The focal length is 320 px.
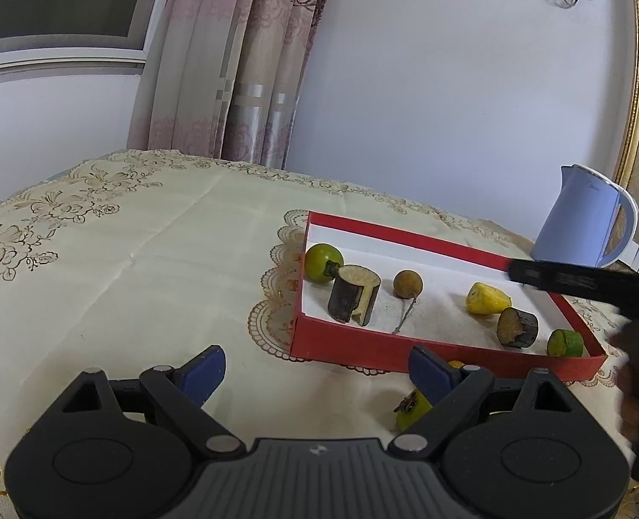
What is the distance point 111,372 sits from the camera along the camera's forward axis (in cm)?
14.5

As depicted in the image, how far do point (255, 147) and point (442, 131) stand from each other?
677 millimetres

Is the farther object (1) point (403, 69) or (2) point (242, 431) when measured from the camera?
(1) point (403, 69)

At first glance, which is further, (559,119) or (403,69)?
(403,69)

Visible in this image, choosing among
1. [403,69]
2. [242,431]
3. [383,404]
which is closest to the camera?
[242,431]

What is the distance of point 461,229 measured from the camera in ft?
1.87

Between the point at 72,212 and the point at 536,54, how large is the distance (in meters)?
1.37

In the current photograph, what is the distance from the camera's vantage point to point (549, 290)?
0.570 ft

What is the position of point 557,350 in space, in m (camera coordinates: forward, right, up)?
(0.236, 0.230, -0.085)

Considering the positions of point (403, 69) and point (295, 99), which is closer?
point (403, 69)

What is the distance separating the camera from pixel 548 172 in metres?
0.92

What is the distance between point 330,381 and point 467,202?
43.75 inches

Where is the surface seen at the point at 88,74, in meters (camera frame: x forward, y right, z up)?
(0.557, -0.593, 0.489)

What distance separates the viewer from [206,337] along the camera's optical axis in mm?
194

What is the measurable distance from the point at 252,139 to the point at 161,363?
841 millimetres

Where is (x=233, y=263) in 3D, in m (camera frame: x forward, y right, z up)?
(0.281, -0.077, -0.003)

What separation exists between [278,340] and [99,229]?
0.23 m

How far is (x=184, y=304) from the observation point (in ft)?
0.71

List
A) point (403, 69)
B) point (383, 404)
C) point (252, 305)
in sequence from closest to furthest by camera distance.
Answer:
1. point (383, 404)
2. point (252, 305)
3. point (403, 69)

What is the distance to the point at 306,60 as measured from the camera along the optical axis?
1107mm

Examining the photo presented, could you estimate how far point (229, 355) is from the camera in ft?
0.61

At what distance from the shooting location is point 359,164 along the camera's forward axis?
123.0 cm

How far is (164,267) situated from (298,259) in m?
0.13
